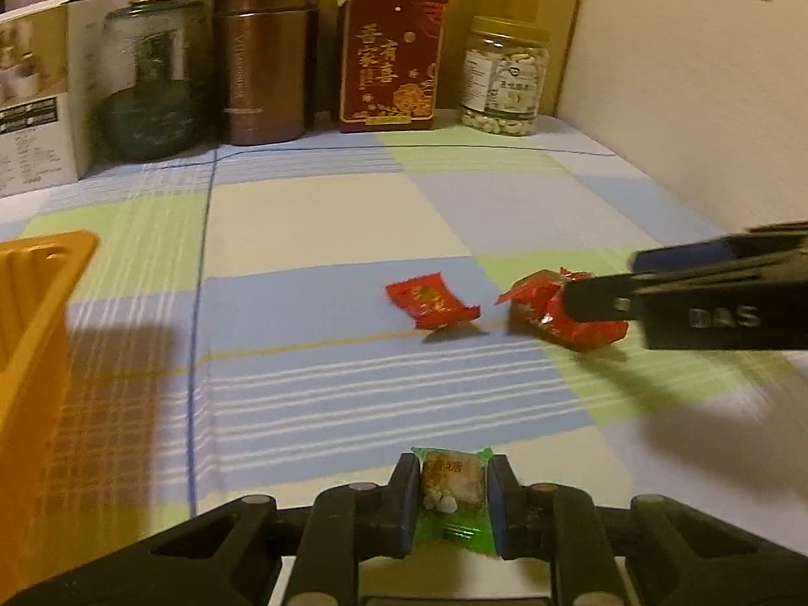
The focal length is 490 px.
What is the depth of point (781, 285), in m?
0.112
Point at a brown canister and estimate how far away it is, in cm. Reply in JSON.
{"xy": [266, 4], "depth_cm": 35.4}
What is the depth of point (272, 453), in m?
0.184
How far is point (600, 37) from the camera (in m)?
0.540
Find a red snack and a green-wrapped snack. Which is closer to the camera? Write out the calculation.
Red snack: pixel (427, 299), depth ~ 24.6 cm
Green-wrapped snack: pixel (452, 512), depth ~ 13.7 cm
Comparison: 13.7 < 24.6
Closer to the camera: green-wrapped snack
